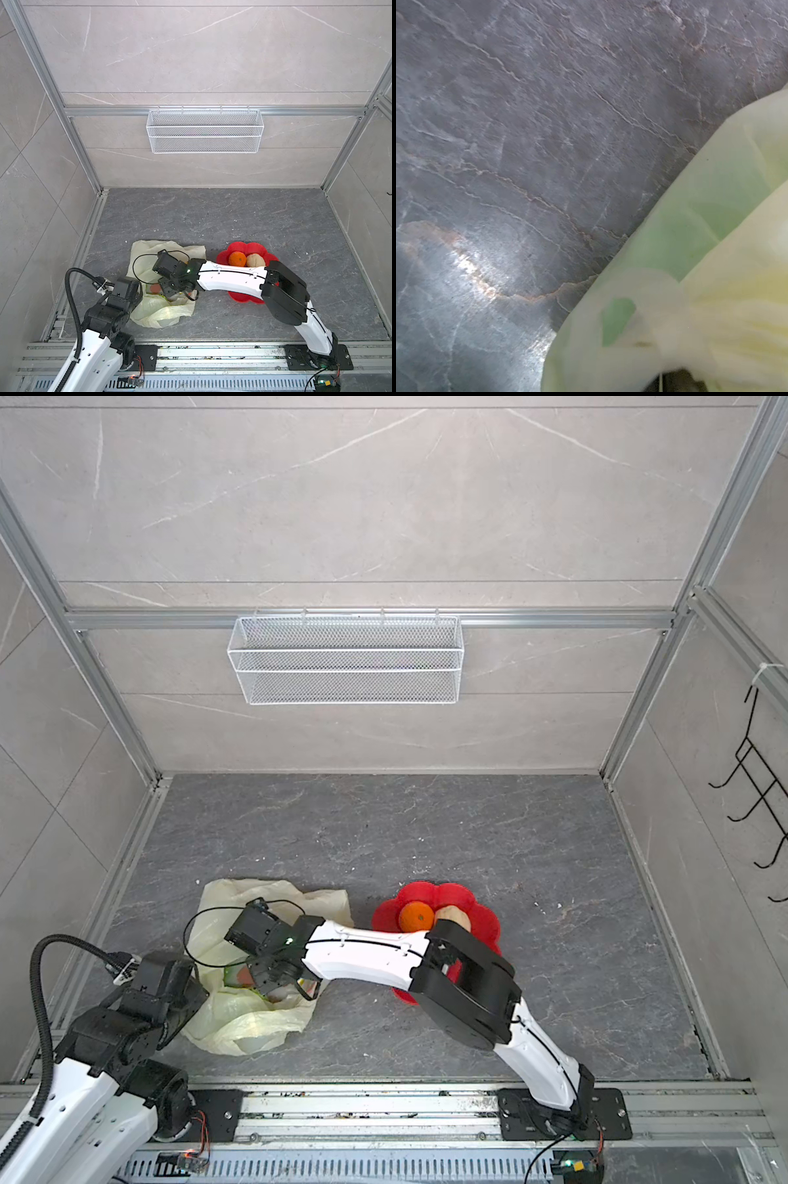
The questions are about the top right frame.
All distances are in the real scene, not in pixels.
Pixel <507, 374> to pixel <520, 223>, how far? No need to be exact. 7 centimetres
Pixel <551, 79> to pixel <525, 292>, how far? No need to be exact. 10 centimetres
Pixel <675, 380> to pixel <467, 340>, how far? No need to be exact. 12 centimetres
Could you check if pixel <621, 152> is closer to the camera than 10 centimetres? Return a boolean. False
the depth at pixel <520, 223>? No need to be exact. 15 centimetres
